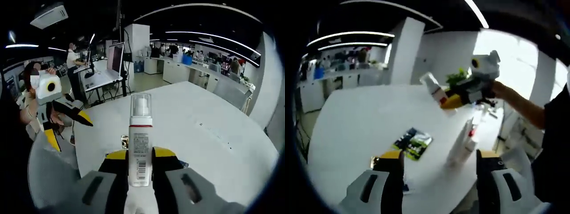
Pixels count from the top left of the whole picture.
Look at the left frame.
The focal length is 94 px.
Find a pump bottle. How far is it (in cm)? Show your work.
Location: (140, 142)
Edge pixels: (128, 140), (152, 140)
Apparent size = 152 - 128 = 24 px
Real size ≈ 2.6 cm
Depth = focal length × real size / apparent size = 94 × 2.6 / 24 = 10.2 cm
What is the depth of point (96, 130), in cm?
40.0
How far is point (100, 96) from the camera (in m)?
1.80
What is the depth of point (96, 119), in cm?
46.0
